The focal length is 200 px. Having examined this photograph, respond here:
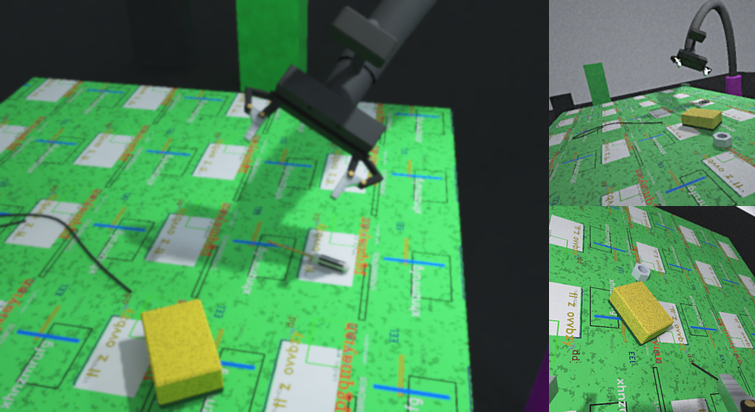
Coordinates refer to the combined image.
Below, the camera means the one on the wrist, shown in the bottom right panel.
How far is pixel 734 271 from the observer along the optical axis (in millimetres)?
644

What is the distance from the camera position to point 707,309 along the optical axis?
444 mm

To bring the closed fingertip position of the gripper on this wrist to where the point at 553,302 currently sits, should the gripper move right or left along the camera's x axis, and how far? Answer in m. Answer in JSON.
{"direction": "left", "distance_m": 0.129}

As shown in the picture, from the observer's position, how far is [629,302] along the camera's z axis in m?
0.301

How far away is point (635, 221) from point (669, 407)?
1.528 ft

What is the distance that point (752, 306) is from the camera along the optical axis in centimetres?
55.1

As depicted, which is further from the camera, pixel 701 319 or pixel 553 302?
pixel 701 319

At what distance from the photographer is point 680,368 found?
12.32 inches

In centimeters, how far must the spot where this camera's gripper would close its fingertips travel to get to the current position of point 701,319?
31.2

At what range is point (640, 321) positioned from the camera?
0.287m

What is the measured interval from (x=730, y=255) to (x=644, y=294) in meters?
0.517

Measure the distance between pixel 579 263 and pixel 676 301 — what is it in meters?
0.197

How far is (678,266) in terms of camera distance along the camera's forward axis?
1.648ft

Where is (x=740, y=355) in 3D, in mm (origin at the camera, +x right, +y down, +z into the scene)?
(176, 94, 397)

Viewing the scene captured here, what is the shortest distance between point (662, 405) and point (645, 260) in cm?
30.4

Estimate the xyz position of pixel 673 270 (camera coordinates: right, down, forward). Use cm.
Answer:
(5.1, -9.2, 47.8)

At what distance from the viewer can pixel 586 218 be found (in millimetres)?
445

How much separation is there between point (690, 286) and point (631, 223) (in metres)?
0.231

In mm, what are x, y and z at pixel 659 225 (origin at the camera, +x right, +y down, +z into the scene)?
(22, -250, 599)

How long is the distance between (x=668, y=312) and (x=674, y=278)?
111mm

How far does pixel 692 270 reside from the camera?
0.523m
